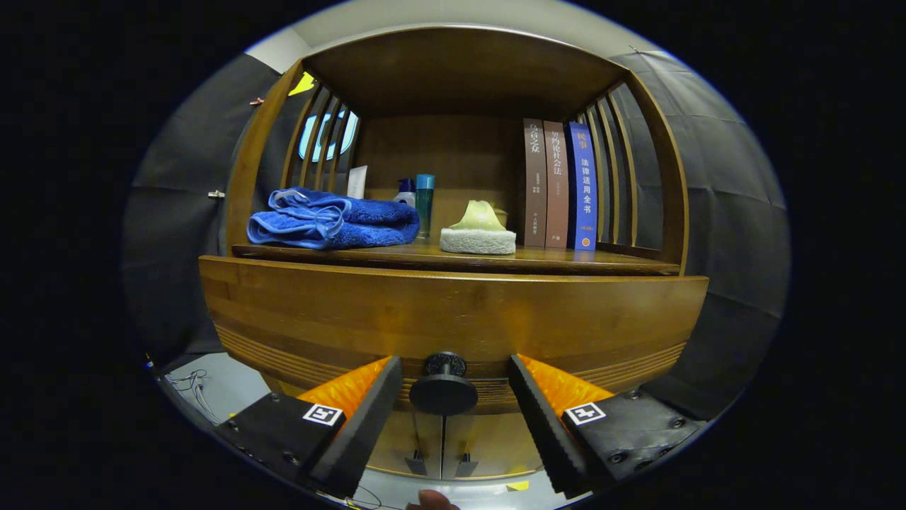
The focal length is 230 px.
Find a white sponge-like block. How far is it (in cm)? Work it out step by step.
Pixel: (479, 241)
Opposite edges: (439, 240), (514, 242)
Apparent size = √((514 − 439)² + (242 − 240)²) = 75 px
Actual size ≈ 6.7 cm
Distance = focal length × actual size ÷ apparent size = 230 × 6.7 ÷ 75 = 20.5 cm
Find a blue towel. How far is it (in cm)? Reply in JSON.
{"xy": [369, 220], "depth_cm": 22.8}
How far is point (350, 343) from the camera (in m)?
0.142
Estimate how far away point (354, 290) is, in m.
0.137
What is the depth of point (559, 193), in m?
0.341
